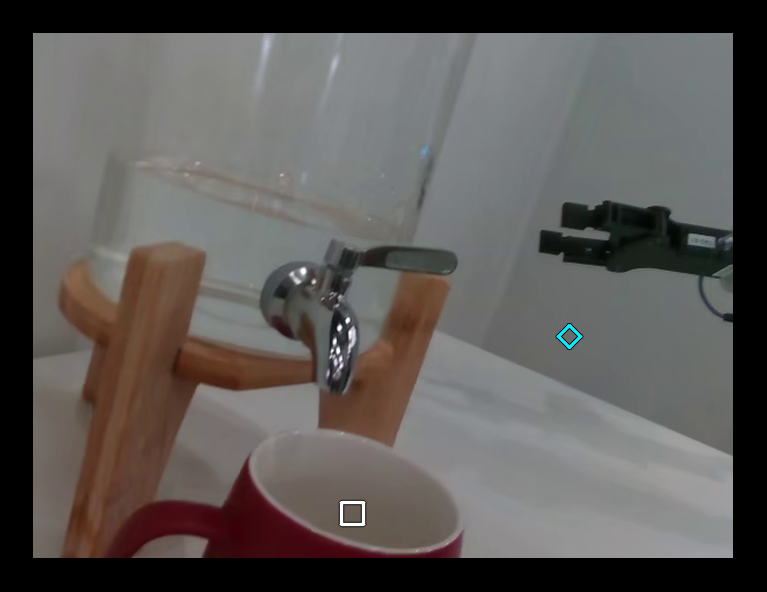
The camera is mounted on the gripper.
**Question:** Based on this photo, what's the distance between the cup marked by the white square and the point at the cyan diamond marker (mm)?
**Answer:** about 1158 mm

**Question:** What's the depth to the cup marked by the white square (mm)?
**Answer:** about 274 mm

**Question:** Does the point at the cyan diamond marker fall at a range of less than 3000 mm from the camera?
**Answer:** yes

